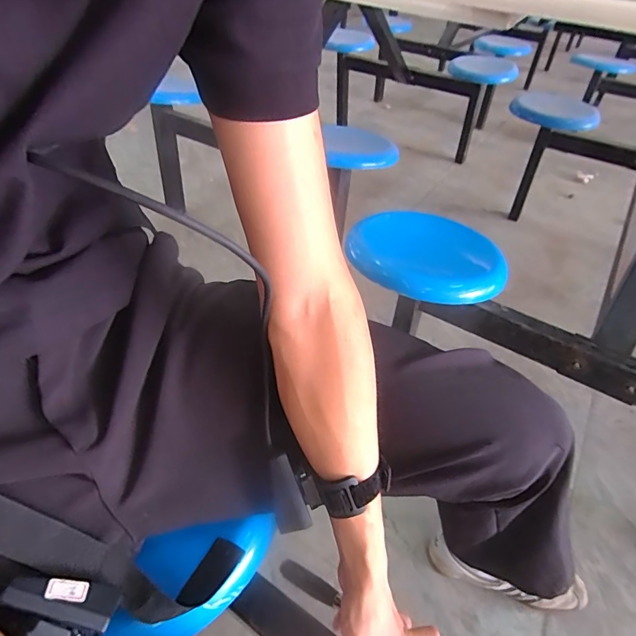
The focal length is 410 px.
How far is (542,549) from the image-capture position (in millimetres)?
492

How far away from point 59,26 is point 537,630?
942 millimetres

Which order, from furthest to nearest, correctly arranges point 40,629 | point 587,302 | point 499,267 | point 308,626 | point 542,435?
point 587,302 > point 499,267 > point 308,626 > point 542,435 > point 40,629

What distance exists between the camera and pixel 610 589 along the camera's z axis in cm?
70.7

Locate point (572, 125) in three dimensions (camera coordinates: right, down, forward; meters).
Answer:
(0.863, -0.649, 1.374)

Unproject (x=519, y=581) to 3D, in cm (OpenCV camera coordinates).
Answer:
(29.0, 37.9, 56.3)

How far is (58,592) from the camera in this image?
0.909 feet

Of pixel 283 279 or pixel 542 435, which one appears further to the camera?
pixel 542 435

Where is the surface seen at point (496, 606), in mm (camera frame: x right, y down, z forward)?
(314, 507, 688)

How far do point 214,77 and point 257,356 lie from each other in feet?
0.721

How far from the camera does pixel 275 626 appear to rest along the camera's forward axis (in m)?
0.389

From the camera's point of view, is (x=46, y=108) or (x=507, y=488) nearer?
(x=46, y=108)

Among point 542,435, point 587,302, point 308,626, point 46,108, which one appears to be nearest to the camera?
point 46,108

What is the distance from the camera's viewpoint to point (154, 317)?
365mm

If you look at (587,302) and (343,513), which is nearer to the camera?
(343,513)

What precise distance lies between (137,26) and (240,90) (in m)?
0.061

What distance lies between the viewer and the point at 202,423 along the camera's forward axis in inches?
14.10

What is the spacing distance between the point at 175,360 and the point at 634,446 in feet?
3.396

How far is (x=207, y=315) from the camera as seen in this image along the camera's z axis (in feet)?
1.283

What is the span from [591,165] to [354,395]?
2308mm

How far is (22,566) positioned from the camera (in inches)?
11.24

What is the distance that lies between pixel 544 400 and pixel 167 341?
13.75 inches

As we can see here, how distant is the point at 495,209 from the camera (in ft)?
5.614
